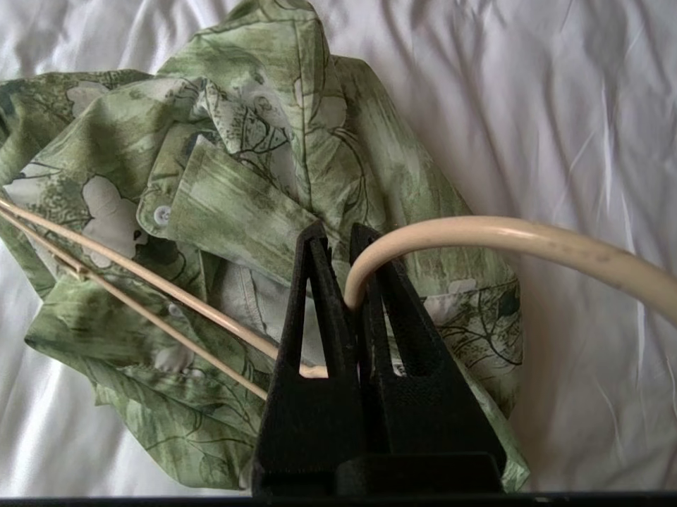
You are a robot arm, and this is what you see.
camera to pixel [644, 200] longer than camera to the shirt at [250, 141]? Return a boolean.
True
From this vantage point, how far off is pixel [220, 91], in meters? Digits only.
0.266
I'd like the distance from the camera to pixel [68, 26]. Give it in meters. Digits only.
0.302
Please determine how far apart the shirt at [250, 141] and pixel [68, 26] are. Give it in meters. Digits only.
0.162
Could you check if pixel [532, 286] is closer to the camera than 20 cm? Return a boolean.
False
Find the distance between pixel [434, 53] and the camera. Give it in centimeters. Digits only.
36.5
